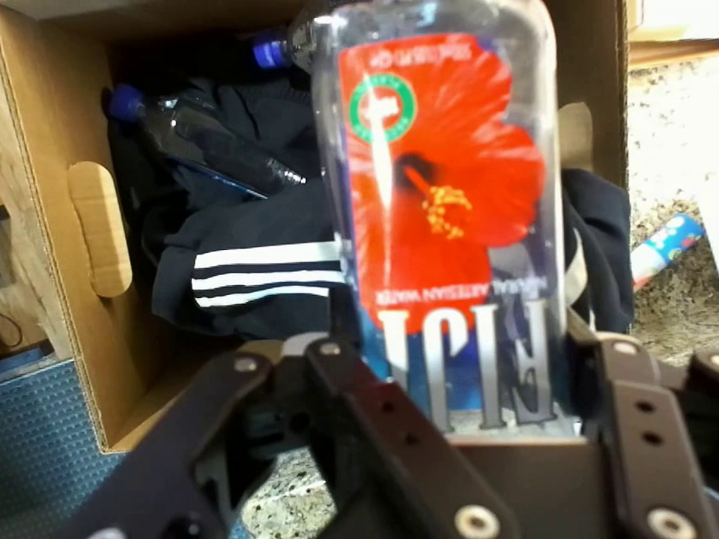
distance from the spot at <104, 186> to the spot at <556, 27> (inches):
14.6
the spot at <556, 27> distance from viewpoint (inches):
17.2
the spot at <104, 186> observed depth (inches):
16.0
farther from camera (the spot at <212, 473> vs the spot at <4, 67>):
spot at <4, 67>
